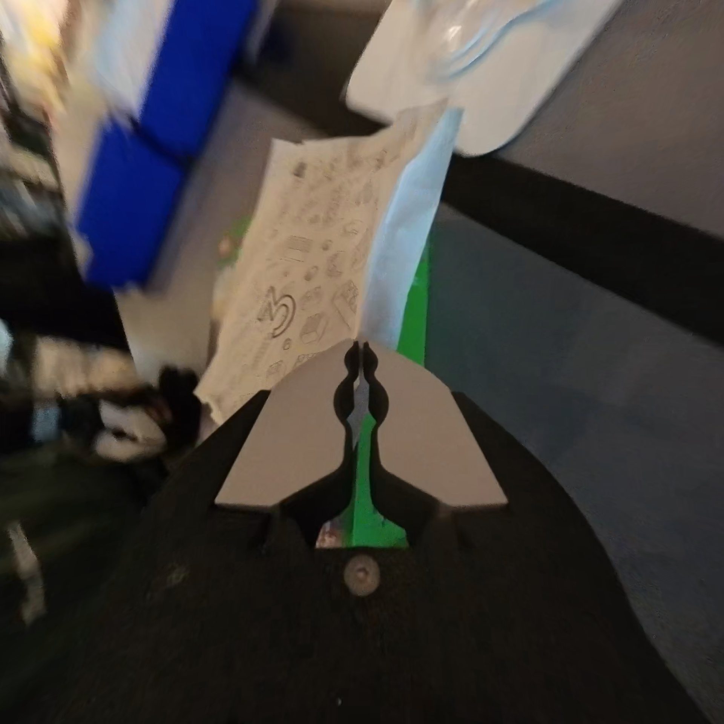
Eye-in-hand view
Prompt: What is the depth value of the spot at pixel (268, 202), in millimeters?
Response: Approx. 234 mm

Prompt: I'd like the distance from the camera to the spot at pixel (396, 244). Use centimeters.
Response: Approx. 13.2 cm

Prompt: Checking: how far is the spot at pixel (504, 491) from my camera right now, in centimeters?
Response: Approx. 6.7 cm

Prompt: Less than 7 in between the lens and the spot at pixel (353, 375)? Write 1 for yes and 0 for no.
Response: 1

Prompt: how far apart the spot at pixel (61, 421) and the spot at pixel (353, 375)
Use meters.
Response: Approx. 0.450 m

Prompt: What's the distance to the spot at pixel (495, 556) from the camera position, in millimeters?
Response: Approx. 55 mm

